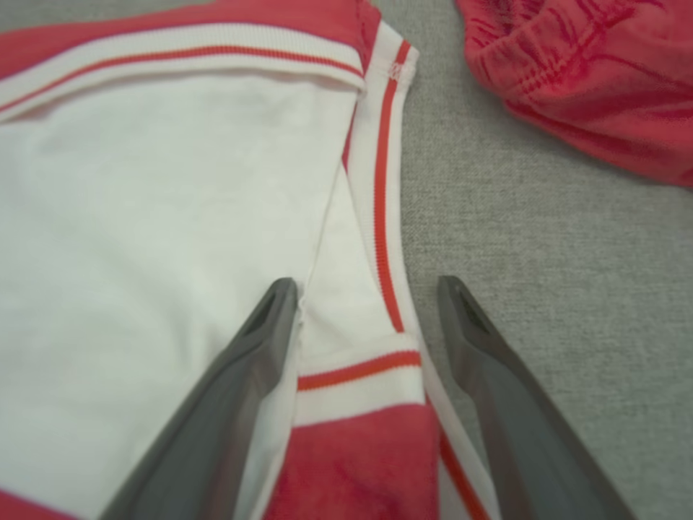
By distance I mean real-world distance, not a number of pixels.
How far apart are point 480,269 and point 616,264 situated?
42 millimetres

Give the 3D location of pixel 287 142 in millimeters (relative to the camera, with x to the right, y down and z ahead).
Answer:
(-19, -37, 113)

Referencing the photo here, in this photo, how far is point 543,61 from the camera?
0.308ft

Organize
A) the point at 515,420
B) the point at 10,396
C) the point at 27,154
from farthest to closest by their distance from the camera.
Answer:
1. the point at 27,154
2. the point at 10,396
3. the point at 515,420

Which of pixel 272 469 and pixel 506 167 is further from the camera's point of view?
pixel 506 167

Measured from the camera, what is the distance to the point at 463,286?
0.095m

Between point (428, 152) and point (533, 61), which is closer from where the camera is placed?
point (533, 61)

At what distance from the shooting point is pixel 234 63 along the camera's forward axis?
0.377ft

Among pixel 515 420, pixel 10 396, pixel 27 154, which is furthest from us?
pixel 27 154

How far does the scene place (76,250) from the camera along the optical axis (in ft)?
0.334

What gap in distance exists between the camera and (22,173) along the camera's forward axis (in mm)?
110

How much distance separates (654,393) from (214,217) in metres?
0.134

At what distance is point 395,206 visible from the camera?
0.108m

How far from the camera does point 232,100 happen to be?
0.383ft

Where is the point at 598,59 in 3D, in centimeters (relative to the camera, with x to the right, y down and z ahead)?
(6.7, -5.3, 9.0)

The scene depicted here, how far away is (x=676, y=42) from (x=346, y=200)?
3.73 inches

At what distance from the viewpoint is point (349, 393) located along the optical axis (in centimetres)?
8.7

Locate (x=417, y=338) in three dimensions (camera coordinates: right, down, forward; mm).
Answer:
(19, 21, 94)

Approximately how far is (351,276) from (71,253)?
0.081m

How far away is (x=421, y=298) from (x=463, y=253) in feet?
0.063

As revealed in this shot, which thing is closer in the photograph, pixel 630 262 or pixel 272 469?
pixel 272 469

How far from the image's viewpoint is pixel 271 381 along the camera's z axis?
0.082m

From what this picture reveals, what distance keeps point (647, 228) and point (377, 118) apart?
94 millimetres
